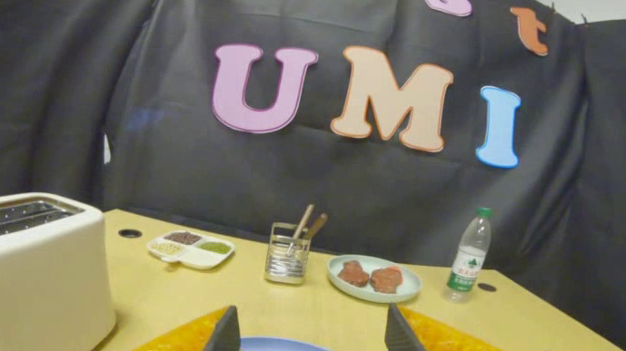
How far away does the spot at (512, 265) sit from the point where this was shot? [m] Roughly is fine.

0.91m.

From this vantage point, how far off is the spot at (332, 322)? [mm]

396mm.

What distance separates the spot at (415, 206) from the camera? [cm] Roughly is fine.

90cm.

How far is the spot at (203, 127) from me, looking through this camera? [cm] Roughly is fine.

84cm.

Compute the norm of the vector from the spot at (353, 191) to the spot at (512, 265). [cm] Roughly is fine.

73cm.

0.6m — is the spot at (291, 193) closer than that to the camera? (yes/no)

No.

